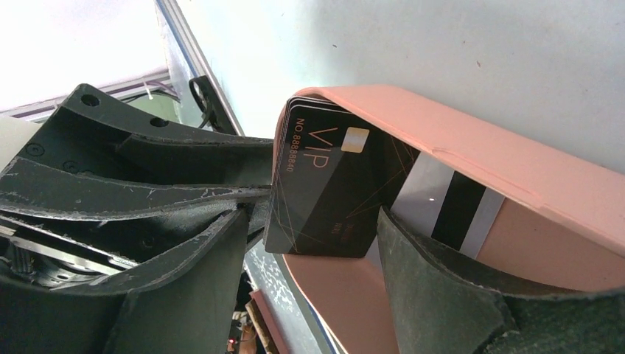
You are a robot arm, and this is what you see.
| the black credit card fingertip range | 35 mm |
